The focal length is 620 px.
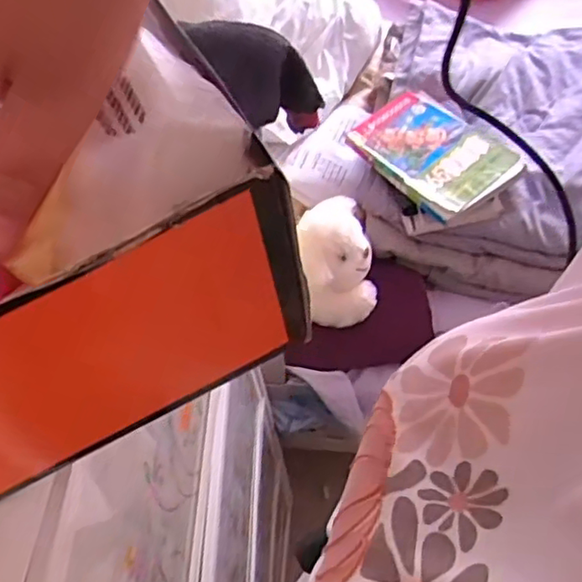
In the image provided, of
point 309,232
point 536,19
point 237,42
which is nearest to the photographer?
point 237,42

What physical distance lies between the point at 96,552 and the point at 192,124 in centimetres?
23.2

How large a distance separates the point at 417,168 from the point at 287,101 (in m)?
0.451

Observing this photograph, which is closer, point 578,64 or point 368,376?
point 368,376

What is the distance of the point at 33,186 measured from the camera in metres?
0.185

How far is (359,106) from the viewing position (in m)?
1.053

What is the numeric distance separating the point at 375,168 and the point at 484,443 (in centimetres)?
73.4

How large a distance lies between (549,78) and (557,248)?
316 mm

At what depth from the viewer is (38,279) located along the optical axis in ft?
0.620

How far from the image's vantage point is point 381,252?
0.956m

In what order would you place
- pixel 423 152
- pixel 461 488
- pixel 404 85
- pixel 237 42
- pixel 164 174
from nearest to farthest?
pixel 164 174 < pixel 461 488 < pixel 237 42 < pixel 423 152 < pixel 404 85

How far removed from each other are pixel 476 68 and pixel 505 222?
0.910ft

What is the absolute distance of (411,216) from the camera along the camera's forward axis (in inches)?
36.43

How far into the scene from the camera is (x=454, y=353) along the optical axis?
0.960 feet

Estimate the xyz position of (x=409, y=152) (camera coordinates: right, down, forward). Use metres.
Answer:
(0.181, -0.211, 0.942)

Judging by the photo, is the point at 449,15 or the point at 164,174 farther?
the point at 449,15

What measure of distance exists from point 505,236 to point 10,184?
0.843 m

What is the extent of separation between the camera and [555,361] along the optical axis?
0.254 meters

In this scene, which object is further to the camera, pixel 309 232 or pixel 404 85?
pixel 404 85

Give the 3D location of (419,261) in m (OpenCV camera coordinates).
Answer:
(0.199, -0.046, 0.957)

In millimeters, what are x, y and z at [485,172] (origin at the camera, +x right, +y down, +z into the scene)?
(282, -172, 898)

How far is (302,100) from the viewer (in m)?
0.509

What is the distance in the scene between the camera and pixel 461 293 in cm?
97.0
